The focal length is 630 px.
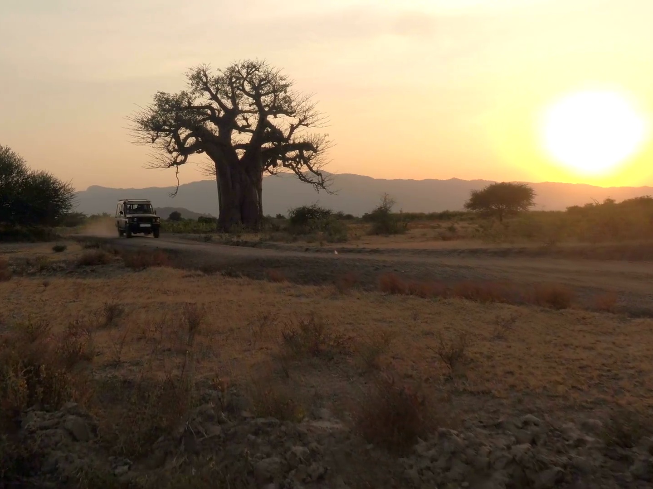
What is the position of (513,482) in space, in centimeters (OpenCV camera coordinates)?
(139, 178, 480)

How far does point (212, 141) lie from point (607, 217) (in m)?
22.3

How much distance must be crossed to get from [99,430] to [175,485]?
123 cm

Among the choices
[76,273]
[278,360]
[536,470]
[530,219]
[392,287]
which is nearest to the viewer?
[536,470]

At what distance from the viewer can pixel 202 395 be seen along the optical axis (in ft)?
20.7

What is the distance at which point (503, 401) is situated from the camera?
619 cm

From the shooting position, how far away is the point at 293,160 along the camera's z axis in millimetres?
39824

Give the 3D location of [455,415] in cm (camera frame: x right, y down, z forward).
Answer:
(116, 155, 582)

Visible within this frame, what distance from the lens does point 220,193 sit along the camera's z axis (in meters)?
39.4

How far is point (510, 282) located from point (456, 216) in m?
50.0

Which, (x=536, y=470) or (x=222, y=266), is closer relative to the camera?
(x=536, y=470)

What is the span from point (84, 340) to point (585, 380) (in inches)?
245

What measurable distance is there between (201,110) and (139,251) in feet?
54.4

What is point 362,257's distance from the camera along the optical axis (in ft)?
64.5

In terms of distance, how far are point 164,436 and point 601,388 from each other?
4.29 meters

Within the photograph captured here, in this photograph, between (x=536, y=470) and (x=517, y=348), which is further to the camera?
(x=517, y=348)

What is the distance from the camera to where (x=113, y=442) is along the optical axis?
554 centimetres

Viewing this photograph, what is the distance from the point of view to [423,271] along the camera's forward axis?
16102mm

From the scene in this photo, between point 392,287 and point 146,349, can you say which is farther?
point 392,287

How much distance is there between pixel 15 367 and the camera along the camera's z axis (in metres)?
6.39

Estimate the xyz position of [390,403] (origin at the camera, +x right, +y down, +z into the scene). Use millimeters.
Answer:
(553, 1381, 5526)

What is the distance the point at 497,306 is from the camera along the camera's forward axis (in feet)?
36.8

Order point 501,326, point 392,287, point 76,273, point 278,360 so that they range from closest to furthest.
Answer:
point 278,360 → point 501,326 → point 392,287 → point 76,273
